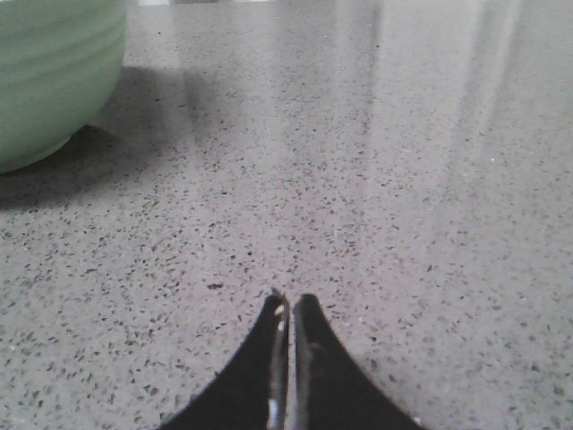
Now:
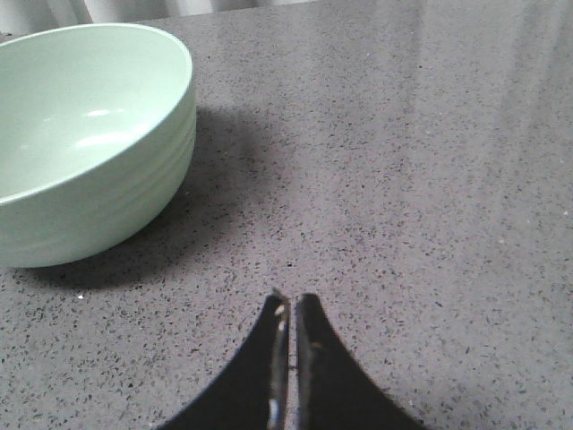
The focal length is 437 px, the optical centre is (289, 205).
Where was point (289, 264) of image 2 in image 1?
[224, 192]
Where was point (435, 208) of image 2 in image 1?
[392, 148]
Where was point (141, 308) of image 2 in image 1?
[32, 230]
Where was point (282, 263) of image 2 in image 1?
[216, 191]
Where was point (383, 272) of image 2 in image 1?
[333, 200]
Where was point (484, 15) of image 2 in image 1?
[440, 15]
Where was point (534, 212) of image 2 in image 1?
[497, 152]
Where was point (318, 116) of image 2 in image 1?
[270, 77]
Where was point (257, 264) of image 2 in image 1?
[185, 192]
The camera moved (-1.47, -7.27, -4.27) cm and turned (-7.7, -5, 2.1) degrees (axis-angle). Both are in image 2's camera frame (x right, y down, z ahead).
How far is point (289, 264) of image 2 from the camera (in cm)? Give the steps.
Same point in image 1: (224, 192)
Lens distortion: small
Without the rotation = (224, 192) rotated by (7.7, 5, -2.1) degrees = (261, 135)
Parallax in y = 135 - 264 = -129 px
Pixels from centre = 135 - 205 = -70 px
Depth = (focal length · move down - pixels from centre · move ahead) / parallax = (437 · (-7.27) - (-70) · (-4.27)) / (-129) = (-3176.99 - 298.9) / (-129) = -3475.89 / (-129) = 26.9 cm
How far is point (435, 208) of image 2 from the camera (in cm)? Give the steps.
Same point in image 1: (392, 148)
Lens distortion: small
Without the rotation = (392, 148) rotated by (7.7, 5, -2.1) degrees = (433, 80)
Parallax in y = 80 - 208 = -128 px
Pixels from centre = 80 - 205 = -125 px
Depth = (focal length · move down - pixels from centre · move ahead) / parallax = (437 · (-7.27) - (-125) · (-4.27)) / (-128) = (-3176.99 - 533.75) / (-128) = -3710.74 / (-128) = 29.0 cm
